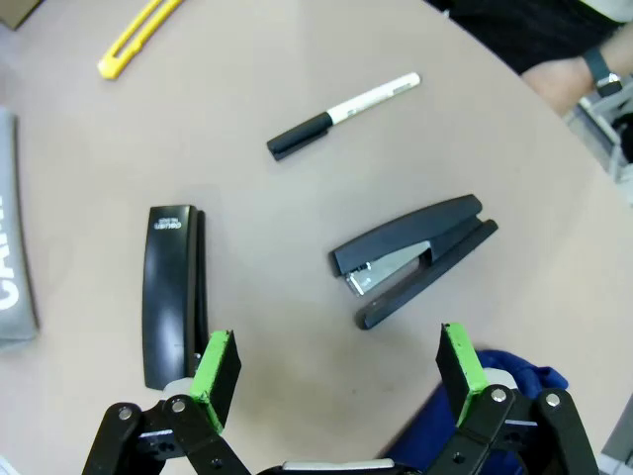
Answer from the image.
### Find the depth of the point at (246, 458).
229 mm

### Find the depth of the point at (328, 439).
236 mm

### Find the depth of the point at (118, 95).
243 mm

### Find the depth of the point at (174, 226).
205 mm

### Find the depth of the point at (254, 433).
231 mm

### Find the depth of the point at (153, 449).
86 mm

